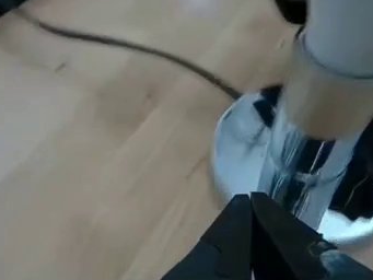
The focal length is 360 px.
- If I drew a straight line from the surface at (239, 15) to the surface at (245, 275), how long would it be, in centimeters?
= 25.8
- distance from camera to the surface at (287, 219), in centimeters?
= 8.3
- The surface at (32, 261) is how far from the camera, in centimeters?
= 16.2
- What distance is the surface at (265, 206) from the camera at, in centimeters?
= 9.2
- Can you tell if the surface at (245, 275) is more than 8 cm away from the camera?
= no
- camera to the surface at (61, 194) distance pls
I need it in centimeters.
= 18.3
